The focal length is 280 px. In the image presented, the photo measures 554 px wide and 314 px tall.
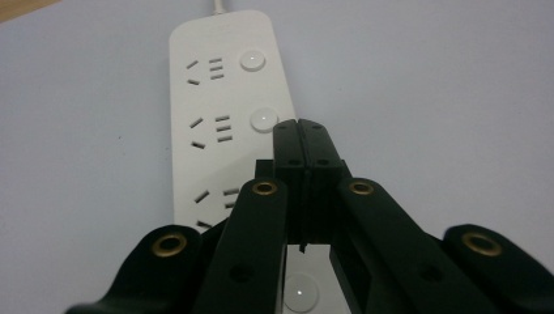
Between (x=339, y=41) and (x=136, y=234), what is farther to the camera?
(x=339, y=41)

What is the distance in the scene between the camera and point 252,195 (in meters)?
0.07

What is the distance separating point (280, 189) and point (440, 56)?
0.623ft

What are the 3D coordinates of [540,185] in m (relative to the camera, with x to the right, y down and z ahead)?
(0.149, 0.016, 0.159)

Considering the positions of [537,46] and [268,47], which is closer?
[268,47]

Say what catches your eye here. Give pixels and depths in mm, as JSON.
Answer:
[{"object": "power strip", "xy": [225, 98], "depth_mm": 160}, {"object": "switch button", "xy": [261, 119], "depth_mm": 150}]

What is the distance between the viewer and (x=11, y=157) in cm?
19.1

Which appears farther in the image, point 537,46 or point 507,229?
point 537,46

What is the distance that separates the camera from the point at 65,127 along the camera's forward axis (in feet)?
0.65

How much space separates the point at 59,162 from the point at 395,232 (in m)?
0.21

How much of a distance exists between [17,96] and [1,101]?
0.038ft

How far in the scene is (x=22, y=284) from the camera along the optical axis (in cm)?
15.4

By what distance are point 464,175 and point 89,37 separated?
29.8cm

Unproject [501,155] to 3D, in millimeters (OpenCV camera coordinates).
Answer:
(134, -1, 169)

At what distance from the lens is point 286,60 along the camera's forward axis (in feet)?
0.69

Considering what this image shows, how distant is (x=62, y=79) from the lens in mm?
219

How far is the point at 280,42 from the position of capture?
21.9 centimetres

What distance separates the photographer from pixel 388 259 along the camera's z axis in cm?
5.5
